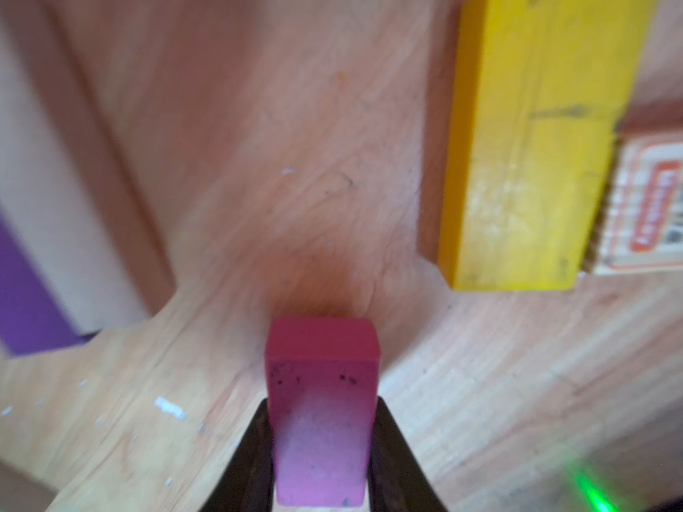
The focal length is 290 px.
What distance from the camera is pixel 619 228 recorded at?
69 millimetres

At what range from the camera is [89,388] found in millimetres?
112

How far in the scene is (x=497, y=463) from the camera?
0.404ft

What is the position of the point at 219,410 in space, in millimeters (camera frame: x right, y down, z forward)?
(-50, 58, 115)

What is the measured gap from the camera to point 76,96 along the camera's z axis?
6.6 cm

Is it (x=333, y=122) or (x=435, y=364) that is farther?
(x=435, y=364)

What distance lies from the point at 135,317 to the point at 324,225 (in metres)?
0.06

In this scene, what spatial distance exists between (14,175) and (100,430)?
11.0 cm

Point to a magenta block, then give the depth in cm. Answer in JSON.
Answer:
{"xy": [322, 390], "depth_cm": 7.3}

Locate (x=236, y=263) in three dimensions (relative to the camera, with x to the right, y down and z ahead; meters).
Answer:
(-0.034, 0.002, 0.089)

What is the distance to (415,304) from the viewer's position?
0.09 metres

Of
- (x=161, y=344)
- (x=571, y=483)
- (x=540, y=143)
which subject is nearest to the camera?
(x=540, y=143)

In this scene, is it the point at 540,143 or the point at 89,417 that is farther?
the point at 89,417

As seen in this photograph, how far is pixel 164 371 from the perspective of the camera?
0.353 ft

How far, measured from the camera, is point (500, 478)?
12.7 centimetres

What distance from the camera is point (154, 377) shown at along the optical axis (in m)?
0.11

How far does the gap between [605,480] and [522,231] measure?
12.5 centimetres

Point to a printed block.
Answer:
(677, 200)

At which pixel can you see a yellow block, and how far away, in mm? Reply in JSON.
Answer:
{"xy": [521, 145], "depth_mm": 62}

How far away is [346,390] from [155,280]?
6.3 cm
